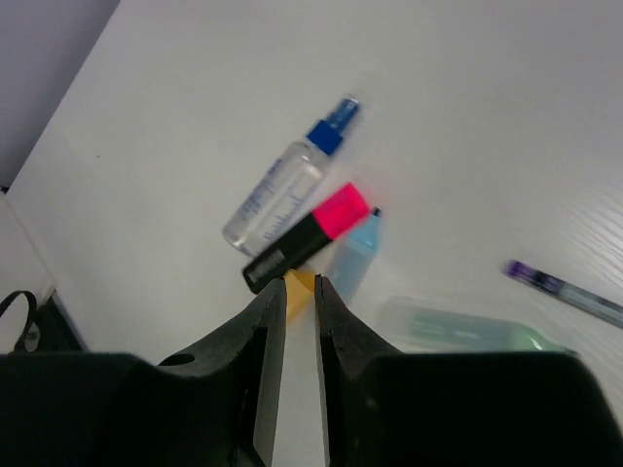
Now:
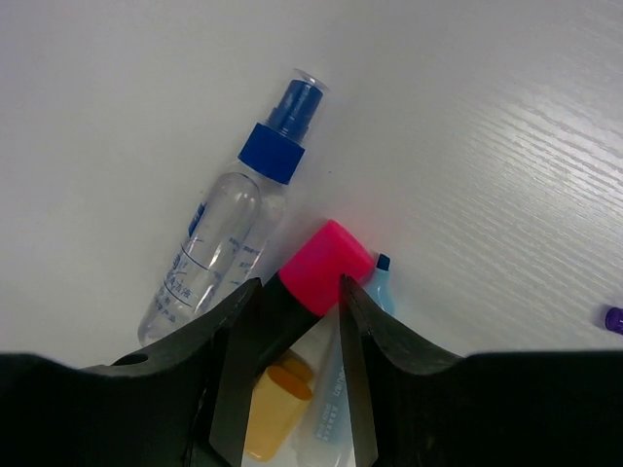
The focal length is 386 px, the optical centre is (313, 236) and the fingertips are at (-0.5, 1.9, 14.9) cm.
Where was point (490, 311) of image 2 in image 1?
[437, 255]
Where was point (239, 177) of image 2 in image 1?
[303, 146]
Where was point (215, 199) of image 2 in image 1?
[286, 157]
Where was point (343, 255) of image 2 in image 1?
[353, 204]
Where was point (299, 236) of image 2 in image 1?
[331, 189]
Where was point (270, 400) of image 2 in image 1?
[294, 288]
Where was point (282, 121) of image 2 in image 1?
[332, 119]
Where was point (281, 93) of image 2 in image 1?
[337, 106]
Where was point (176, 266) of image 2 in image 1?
[255, 193]
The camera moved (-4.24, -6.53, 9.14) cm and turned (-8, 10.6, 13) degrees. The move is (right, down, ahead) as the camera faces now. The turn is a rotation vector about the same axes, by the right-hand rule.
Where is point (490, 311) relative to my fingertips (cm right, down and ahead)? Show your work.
Match in image 1: (437, 255)
Lens distortion: small
Corrected for the turn = (437, 255) rotated by (8, -10.6, -13) degrees = (358, 182)
Disparity in x = 358 − 490 = -132 px
Pixels from centre = 358 − 313 = 45 px
Depth = (focal length × move right − pixels from centre × move ahead) ÷ disparity = (386 × (-4.24) − 45 × 9.14) ÷ (-132) = (-1636.64 − 411.3) ÷ (-132) = -2047.94 ÷ (-132) = 15.5 cm
Right of the camera = (x − centre x) × depth ÷ focal length = (490 − 313) × 15.5 ÷ 386 = 7.1 cm
Down from the camera = (y − centre y) × depth ÷ focal length = (311 − 236) × 15.5 ÷ 386 = 3.0 cm
From the fingertips = (right, down, depth) − fingertips = (7.1, 3.0, 15.5) − (-0.5, 1.9, 14.9) = (7.6, 1.1, 0.6) cm
Is that point where the fingertips would close? no
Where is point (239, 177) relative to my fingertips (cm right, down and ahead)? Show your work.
Match in image 1: (303, 146)
Lens distortion: small
Corrected for the turn = (303, 146) rotated by (8, -10.6, -13) degrees = (201, 97)
Disparity in y = 97 − 177 = -80 px
Pixels from centre = 97 − 236 = -139 px
Depth = (focal length × move down − pixels from centre × move ahead) ÷ disparity = (386 × (-6.53) − (-139) × 9.14) ÷ (-80) = (-2520.58 − (-1270.46)) ÷ (-80) = -1250.12 ÷ (-80) = 15.6 cm
Right of the camera = (x − centre x) × depth ÷ focal length = (239 − 313) × 15.6 ÷ 386 = -3.0 cm
Down from the camera = (y − centre y) × depth ÷ focal length = (177 − 236) × 15.6 ÷ 386 = -2.4 cm
From the fingertips = (right, down, depth) − fingertips = (-3.0, -2.4, 15.6) − (-0.5, 1.9, 14.9) = (-2.5, -4.3, 0.7) cm
Is that point where the fingertips would close? no
